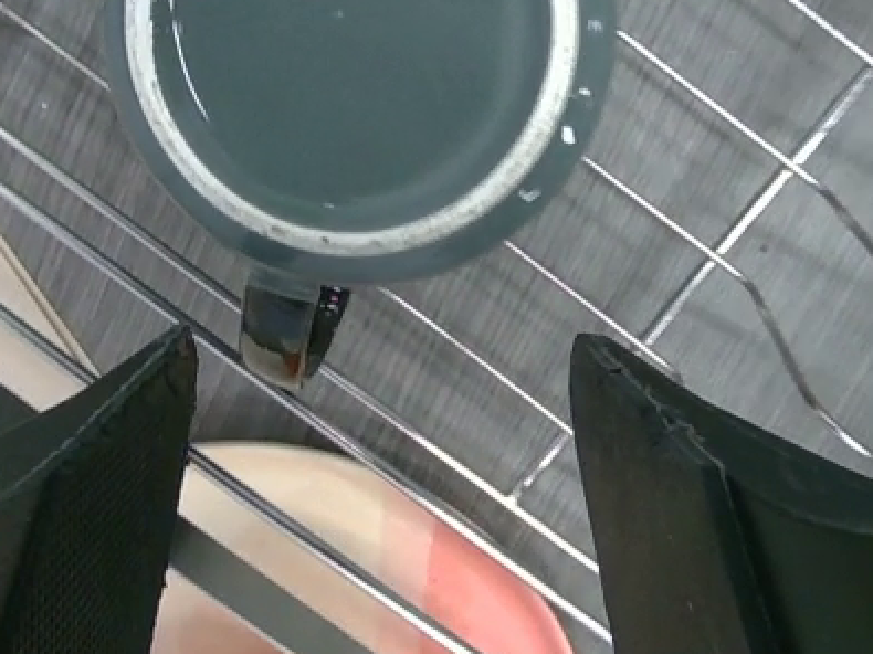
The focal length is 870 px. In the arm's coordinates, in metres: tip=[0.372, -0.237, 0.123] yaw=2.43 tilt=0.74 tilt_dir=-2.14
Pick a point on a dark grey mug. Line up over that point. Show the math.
Dark grey mug: pixel (361, 9)
Where the gripper would land: (439, 245)
Error right in the picture ≈ -0.003 m
Error up in the picture ≈ 0.056 m
Picture right, in the arm's axes = (cos(yaw), sin(yaw)) = (cos(2.43), sin(2.43)) = (-0.757, 0.653)
Picture up, in the arm's axes = (-sin(yaw), cos(yaw)) = (-0.653, -0.757)
Move = error right · picture right + error up · picture up = -0.003 · (-0.757, 0.653) + 0.056 · (-0.653, -0.757) = (-0.034, -0.044) m
Goal = tip + move = (0.372, -0.237) + (-0.034, -0.044) = (0.338, -0.281) m
Length of the move = √((-0.034)² + (-0.044)²) = 0.056 m
Already lined up (within 0.02 m)? 0.056 ≥ 0.02, so no
